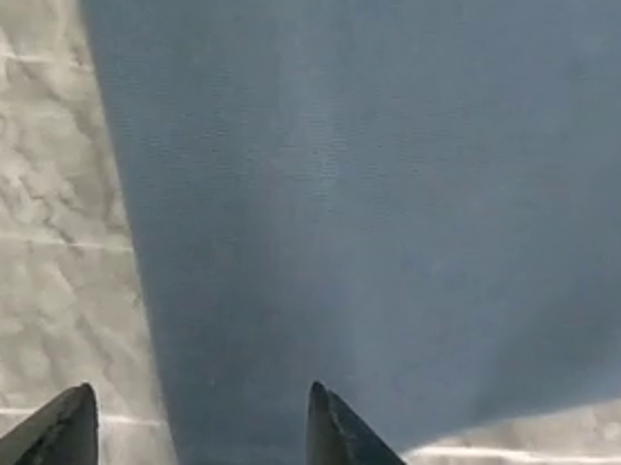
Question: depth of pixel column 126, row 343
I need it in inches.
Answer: 7 inches

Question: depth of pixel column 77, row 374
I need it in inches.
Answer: 7 inches

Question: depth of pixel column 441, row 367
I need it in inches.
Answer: 8 inches

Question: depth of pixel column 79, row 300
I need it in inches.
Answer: 7 inches

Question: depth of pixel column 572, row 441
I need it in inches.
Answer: 8 inches

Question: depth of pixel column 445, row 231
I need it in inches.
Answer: 7 inches

